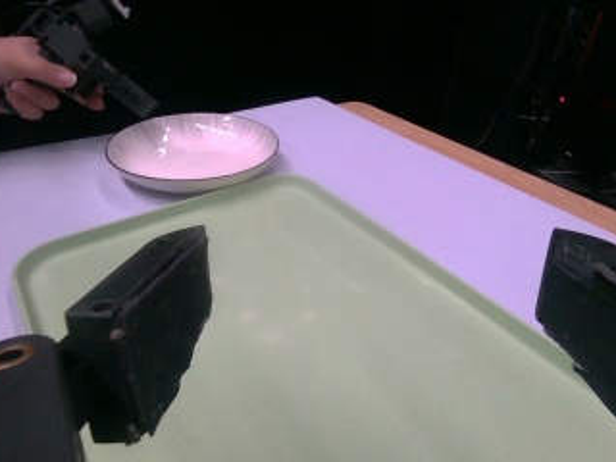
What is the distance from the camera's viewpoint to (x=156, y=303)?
0.237ft

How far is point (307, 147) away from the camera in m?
0.544

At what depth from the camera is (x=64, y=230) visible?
38.1 centimetres

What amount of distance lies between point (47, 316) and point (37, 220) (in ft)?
0.446

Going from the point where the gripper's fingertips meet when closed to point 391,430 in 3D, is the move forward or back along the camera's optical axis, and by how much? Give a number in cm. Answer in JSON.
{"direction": "forward", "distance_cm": 11.8}

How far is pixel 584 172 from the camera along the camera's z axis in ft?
6.106

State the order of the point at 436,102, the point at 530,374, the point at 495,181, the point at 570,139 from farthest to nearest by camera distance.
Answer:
the point at 570,139 > the point at 436,102 > the point at 495,181 > the point at 530,374

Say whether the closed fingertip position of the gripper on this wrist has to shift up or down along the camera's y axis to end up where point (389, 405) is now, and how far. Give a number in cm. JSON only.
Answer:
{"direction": "down", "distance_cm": 9.6}

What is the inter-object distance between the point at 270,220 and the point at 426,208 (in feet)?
0.530

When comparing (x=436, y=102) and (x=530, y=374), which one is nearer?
(x=530, y=374)

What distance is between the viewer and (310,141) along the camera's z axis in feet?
1.839

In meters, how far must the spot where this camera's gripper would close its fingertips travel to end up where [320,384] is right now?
0.166

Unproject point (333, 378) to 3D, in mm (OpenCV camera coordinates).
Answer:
(16, 90, 256)

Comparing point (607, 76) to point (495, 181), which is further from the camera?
point (607, 76)

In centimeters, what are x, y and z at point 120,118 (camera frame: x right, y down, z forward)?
(-26.1, -15.7, 59.7)

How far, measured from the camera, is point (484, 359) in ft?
0.882

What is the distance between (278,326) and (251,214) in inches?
5.65

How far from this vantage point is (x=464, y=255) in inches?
14.43

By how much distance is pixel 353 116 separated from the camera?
0.645 meters

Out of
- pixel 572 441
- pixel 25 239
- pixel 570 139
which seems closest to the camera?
pixel 572 441

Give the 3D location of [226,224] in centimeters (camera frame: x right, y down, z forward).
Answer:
(-7.4, -0.6, 39.0)

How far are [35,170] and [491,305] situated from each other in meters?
0.479

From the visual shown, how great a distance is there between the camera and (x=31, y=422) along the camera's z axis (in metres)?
0.050

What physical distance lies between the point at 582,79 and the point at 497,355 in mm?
2083

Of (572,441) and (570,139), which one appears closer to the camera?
(572,441)

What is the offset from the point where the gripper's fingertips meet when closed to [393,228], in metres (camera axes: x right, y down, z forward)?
(0.067, -0.009, 0.286)

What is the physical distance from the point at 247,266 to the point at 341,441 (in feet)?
0.523
